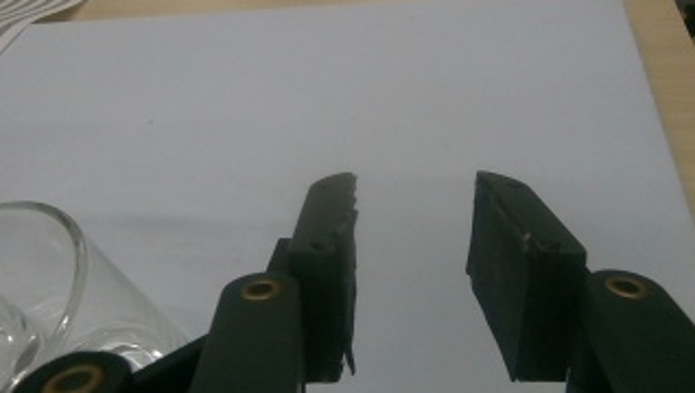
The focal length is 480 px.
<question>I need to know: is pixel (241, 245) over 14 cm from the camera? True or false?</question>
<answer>True</answer>
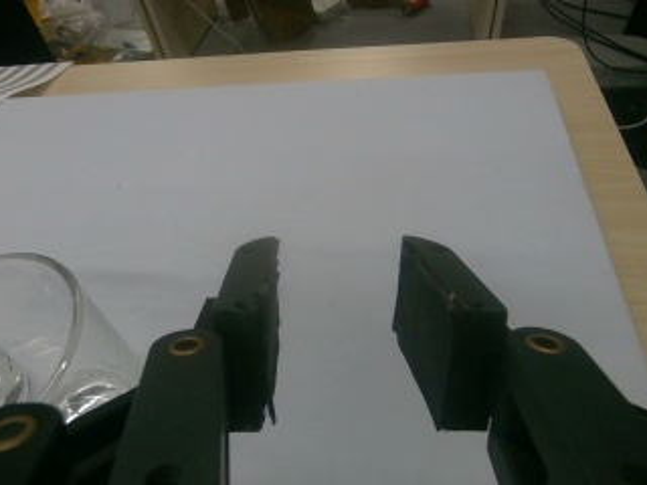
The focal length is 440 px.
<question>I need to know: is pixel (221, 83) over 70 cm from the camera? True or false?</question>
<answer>False</answer>
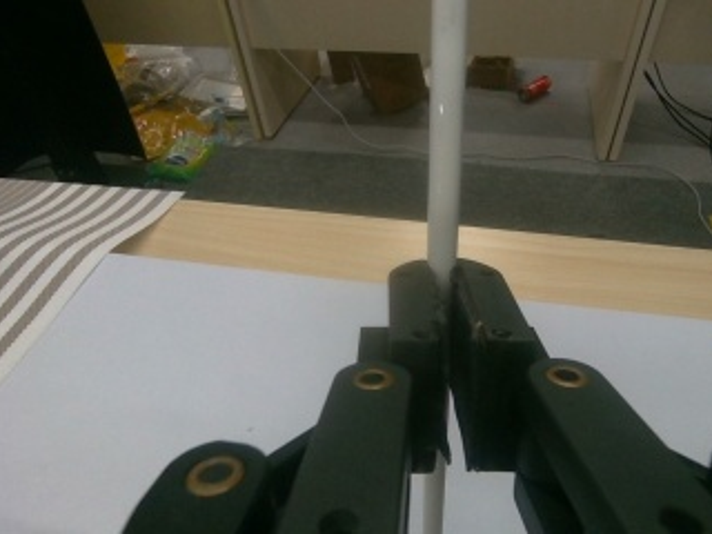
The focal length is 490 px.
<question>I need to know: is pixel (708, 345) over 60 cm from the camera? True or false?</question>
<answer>False</answer>
